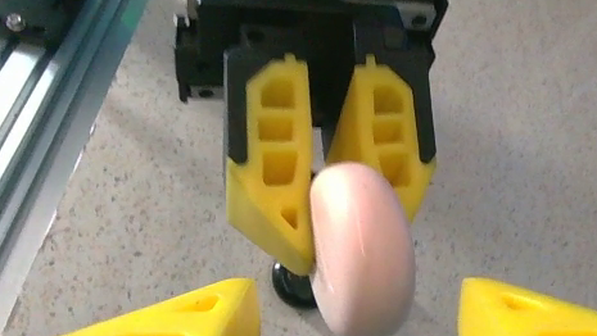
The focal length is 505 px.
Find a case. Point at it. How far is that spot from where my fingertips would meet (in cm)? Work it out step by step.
Where the fingertips would meet: at (359, 303), depth ≈ 9.3 cm
Case: at (360, 253), depth ≈ 12.8 cm
Forward = object depth − fingertip depth = 12.8 − 9.3 = 3.5 cm
Right of the fingertips ≈ 0.1 cm
Down from the fingertips ≈ 0.0 cm
Straight-line distance = √(forward² + right² + down²) = √(3.5² + 0.1² + 0.0²) = 3.5 cm
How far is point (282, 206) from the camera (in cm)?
14.5
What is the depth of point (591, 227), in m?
0.499
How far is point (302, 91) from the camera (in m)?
0.159
